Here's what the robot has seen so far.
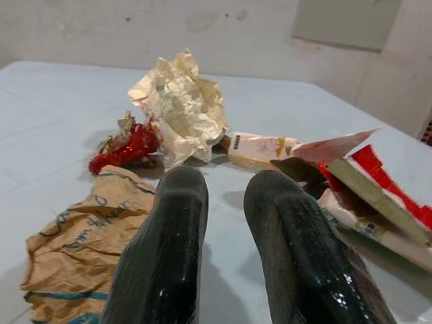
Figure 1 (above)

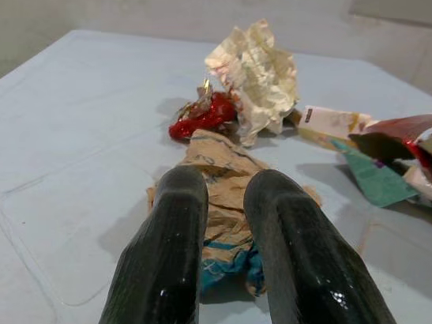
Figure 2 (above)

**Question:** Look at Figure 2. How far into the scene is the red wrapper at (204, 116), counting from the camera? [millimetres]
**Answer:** It's roughly 315 mm from the lens.

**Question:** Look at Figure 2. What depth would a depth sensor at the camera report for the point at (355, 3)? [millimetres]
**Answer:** It's roughly 846 mm from the lens.

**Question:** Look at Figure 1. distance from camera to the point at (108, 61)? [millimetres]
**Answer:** The depth is 828 mm.

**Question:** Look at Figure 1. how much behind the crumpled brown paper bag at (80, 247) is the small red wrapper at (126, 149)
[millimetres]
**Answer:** Estimated 133 mm.

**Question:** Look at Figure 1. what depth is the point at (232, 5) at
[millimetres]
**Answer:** About 826 mm.

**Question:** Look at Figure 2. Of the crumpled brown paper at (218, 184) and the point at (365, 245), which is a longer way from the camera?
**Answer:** Probably the point at (365, 245).

